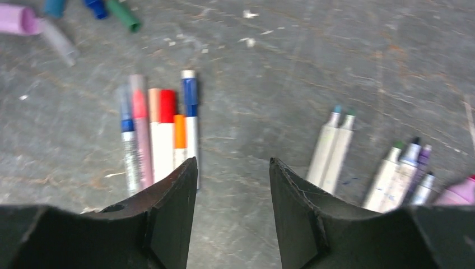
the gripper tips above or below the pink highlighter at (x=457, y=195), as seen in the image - Above.
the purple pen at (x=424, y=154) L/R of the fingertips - Right.
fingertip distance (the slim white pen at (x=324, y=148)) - 104 mm.
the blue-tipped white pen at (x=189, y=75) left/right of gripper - Left.
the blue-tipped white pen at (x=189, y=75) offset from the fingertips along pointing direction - 93 mm.
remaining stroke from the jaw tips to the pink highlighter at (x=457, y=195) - 11 mm.
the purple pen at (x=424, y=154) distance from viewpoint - 215 mm.
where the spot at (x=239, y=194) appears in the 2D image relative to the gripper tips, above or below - Below.
